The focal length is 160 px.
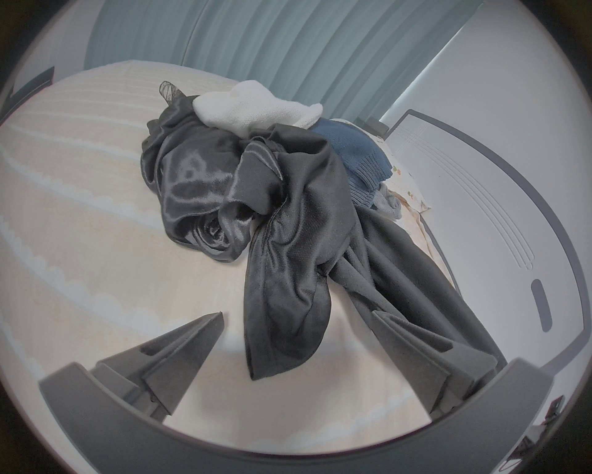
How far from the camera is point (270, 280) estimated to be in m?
0.119

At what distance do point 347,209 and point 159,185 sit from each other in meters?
0.171

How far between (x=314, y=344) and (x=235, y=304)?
6.7 centimetres

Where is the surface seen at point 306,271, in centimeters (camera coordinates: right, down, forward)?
(0.9, 2.7, 12.1)

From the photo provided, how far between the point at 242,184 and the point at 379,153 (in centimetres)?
24.2

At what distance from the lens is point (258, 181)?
11.6cm

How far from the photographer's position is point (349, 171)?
24.6 cm

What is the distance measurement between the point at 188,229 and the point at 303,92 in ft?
4.703

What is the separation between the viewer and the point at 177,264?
0.101m

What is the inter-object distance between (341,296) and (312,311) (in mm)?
53

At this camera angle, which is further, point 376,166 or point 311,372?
point 376,166

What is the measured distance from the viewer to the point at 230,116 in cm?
14.7

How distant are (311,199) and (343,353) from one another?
5.48 inches

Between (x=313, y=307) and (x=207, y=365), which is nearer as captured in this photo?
(x=207, y=365)

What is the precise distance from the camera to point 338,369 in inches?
4.29

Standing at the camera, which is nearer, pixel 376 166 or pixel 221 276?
pixel 221 276

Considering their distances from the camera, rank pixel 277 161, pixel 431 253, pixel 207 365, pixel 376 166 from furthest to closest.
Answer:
pixel 431 253 > pixel 376 166 > pixel 277 161 > pixel 207 365

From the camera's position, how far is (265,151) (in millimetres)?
128

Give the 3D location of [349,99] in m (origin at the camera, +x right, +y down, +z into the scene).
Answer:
(0.449, -1.141, 1.034)

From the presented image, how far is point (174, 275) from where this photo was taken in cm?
9.6

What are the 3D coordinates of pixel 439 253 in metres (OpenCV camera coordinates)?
(0.532, 0.061, 0.465)

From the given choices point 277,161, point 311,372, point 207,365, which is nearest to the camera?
point 207,365

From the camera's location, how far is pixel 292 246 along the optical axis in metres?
0.128
